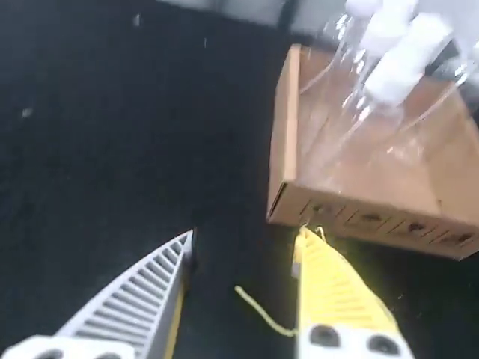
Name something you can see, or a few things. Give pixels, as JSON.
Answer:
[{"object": "short yellow thread", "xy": [257, 310]}]

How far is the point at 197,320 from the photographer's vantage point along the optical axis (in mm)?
194

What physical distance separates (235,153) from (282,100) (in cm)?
5.6

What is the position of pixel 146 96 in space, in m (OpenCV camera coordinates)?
(-0.071, -0.065, 0.285)

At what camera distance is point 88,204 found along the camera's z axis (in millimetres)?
221

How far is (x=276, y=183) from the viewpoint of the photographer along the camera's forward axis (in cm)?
22.1

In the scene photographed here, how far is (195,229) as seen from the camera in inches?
8.84

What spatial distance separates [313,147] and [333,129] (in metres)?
0.031

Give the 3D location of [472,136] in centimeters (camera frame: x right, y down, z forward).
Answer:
(18.4, -2.9, 25.9)

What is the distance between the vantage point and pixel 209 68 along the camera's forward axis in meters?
0.320

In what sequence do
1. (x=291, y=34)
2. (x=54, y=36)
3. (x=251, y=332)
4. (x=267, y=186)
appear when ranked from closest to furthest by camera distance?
(x=251, y=332), (x=267, y=186), (x=54, y=36), (x=291, y=34)

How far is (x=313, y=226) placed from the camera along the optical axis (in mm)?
235

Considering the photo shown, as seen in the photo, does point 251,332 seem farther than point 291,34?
No

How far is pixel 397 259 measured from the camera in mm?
236

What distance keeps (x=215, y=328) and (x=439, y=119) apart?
0.848 feet

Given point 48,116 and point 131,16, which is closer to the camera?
point 48,116

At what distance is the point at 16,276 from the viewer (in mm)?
190

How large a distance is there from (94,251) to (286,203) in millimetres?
121
